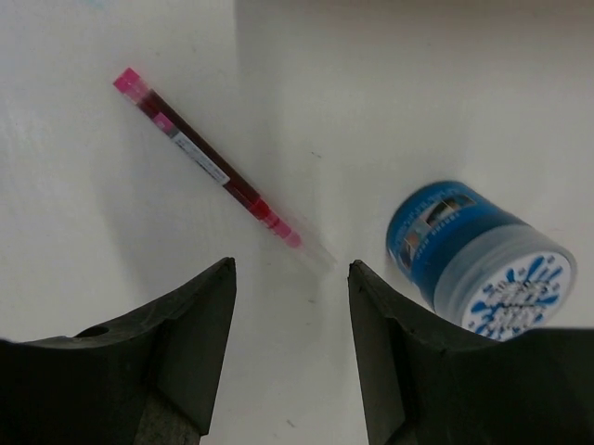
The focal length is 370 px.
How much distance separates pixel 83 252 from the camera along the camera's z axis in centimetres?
17.4

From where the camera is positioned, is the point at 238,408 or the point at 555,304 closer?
the point at 555,304

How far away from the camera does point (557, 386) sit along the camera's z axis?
0.031 m

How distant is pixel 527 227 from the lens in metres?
0.169

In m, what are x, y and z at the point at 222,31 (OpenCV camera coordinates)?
(-0.033, -0.075, 0.143)

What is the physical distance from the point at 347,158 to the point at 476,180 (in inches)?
3.42

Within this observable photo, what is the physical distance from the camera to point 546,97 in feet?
0.657

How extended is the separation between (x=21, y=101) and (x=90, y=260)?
2.99 inches

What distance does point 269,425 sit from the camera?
290 millimetres

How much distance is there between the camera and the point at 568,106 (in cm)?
20.7

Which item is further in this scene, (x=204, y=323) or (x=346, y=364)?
(x=346, y=364)

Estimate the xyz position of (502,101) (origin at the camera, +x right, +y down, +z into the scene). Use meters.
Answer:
(0.106, -0.064, 0.194)

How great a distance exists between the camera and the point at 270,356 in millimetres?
248

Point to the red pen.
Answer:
(209, 162)

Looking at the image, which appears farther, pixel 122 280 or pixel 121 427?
pixel 122 280

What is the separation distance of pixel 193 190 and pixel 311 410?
21.7 cm

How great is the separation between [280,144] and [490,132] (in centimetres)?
11.9

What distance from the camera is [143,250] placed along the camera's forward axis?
18.2 centimetres
